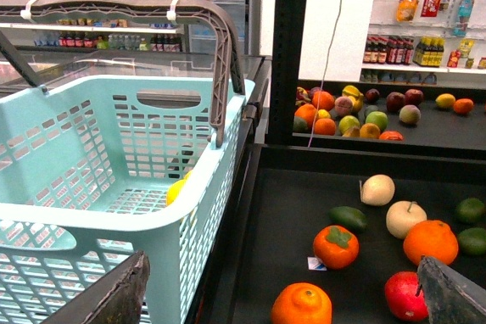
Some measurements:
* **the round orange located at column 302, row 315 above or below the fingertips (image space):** below
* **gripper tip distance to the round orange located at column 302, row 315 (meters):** 0.413
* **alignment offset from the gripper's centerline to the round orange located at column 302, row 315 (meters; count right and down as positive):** 0.062, 0.321
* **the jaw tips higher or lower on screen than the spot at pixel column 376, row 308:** higher
